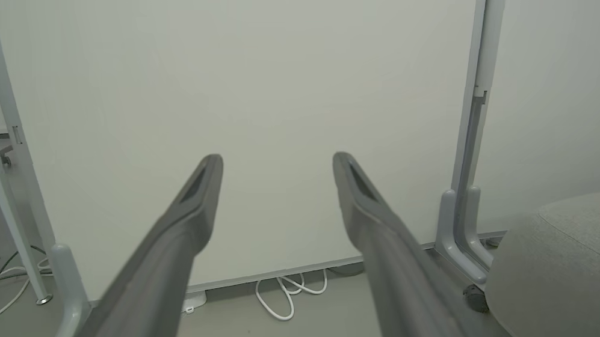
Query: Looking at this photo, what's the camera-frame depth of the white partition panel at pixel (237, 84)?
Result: roughly 58.3 cm
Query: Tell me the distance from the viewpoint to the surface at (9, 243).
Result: roughly 100.3 cm
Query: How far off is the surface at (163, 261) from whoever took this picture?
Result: roughly 6.8 cm
